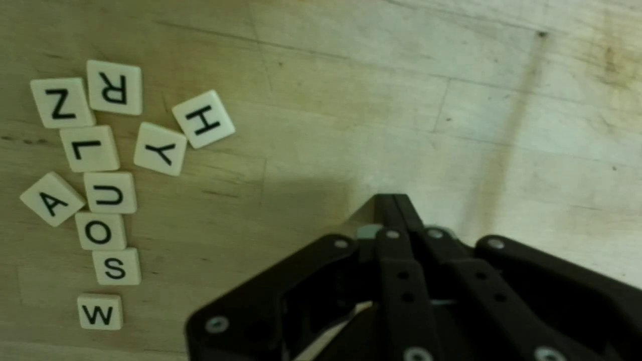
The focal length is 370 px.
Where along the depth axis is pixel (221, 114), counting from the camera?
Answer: 5.7 inches
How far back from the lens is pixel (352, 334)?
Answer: 3.4 inches
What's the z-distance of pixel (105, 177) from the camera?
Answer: 6.0 inches
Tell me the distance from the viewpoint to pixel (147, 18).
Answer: 5.3 inches
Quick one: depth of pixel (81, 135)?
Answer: 5.8 inches
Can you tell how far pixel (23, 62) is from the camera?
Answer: 5.5 inches
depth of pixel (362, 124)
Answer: 6.1 inches
